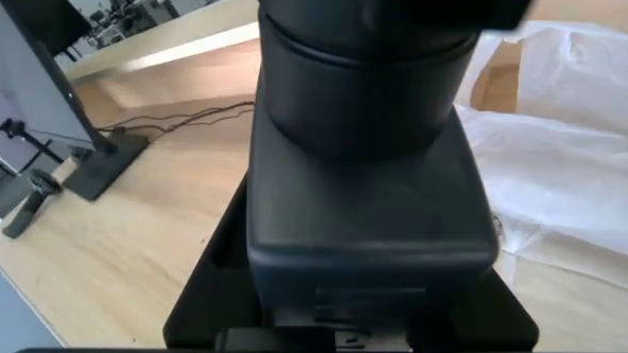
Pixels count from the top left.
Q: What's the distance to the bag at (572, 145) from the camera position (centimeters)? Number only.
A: 28.1
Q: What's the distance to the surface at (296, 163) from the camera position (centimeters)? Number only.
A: 6.6
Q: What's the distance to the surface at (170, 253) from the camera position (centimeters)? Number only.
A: 46.6
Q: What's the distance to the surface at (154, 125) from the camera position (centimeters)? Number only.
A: 83.4
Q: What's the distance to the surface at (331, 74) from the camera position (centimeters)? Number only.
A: 5.5
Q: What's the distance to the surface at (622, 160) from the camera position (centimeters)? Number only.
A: 25.3
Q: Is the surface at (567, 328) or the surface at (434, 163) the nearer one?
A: surface at (434, 163)
